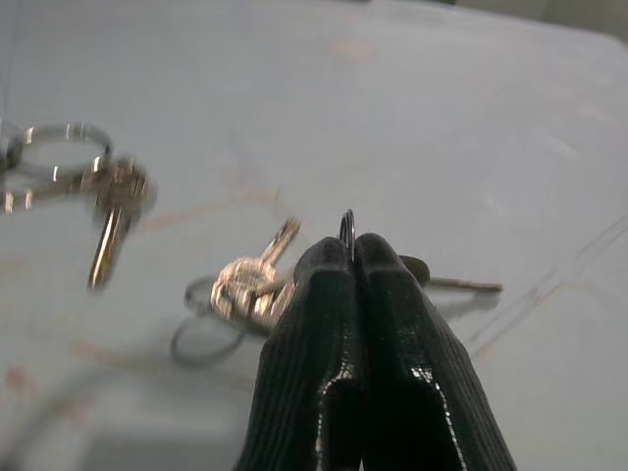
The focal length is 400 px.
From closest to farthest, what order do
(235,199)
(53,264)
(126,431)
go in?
(126,431) → (53,264) → (235,199)

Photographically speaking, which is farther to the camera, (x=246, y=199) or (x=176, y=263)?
(x=246, y=199)

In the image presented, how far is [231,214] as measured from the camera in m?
0.170

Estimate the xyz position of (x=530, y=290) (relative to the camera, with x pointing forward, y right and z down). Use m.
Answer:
(0.160, 0.087, 0.026)

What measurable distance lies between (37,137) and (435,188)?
19.6 cm

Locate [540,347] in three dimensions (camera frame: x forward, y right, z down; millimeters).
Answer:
(139, 78, 42)

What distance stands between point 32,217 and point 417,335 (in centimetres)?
15.4

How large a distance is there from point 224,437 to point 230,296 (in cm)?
4.5

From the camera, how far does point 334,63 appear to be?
1.153ft

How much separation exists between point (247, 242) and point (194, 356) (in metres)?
0.051

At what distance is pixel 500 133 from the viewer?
280mm

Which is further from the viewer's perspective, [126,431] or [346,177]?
[346,177]

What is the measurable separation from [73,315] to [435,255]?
0.134 meters

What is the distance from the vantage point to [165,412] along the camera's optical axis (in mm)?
107

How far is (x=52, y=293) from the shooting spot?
0.129 m

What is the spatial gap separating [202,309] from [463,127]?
0.742 feet

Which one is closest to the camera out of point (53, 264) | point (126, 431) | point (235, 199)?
point (126, 431)

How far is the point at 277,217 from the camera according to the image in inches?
6.80

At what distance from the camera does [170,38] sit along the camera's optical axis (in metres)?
0.344

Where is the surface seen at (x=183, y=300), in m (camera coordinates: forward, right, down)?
(0.133, -0.043, 0.024)

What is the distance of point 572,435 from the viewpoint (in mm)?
116

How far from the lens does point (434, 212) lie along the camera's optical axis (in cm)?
19.2
